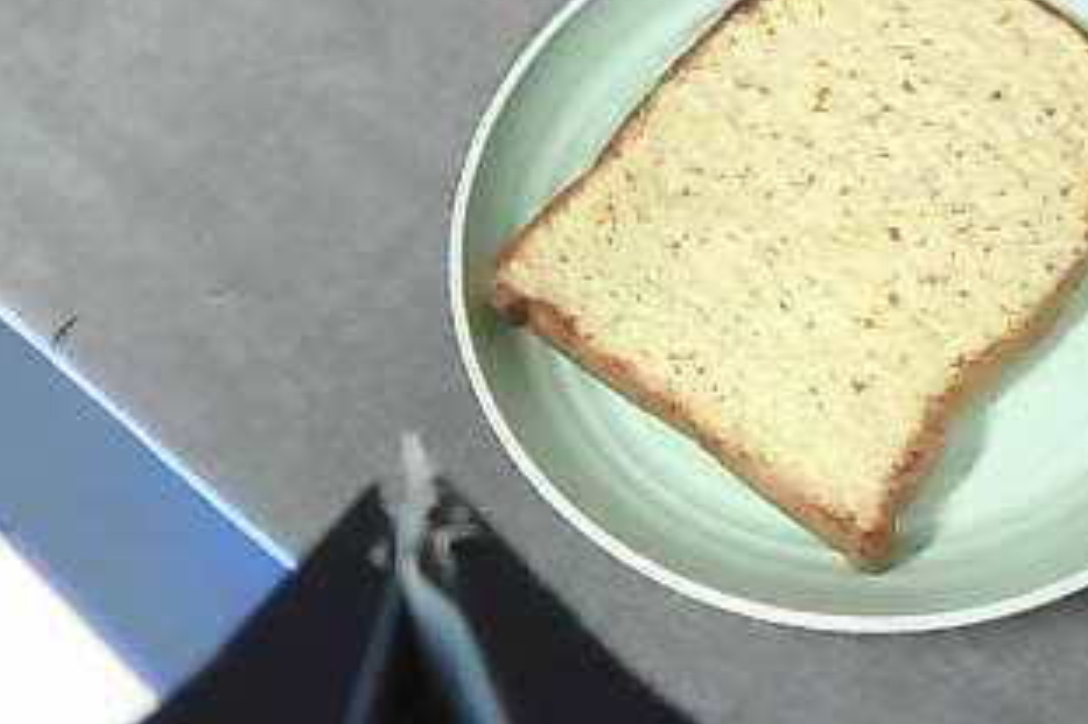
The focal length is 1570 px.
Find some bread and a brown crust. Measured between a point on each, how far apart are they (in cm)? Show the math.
Bread: pixel (848, 208), depth ≈ 38.0 cm
Brown crust: pixel (862, 547), depth ≈ 34.7 cm
Offset across the image ≈ 7.5 cm
Depth offset = 38.0 - 34.7 = 3.3 cm
Total distance = √(offset across the image² + depth offset²) = √(7.5² + 3.3²) = 8.2 cm
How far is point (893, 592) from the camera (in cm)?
34.9
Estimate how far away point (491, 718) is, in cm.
9.0
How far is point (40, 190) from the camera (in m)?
0.491
